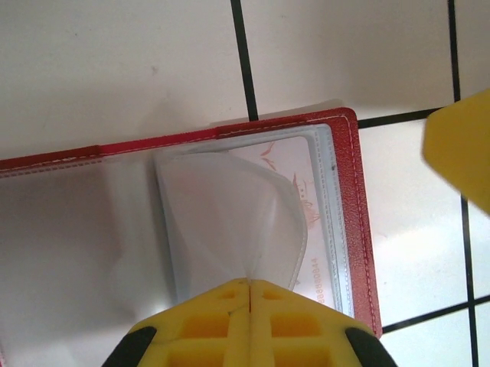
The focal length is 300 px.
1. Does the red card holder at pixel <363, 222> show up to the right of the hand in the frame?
Yep
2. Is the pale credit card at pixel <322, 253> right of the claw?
Yep
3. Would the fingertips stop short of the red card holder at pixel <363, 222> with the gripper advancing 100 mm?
Nope
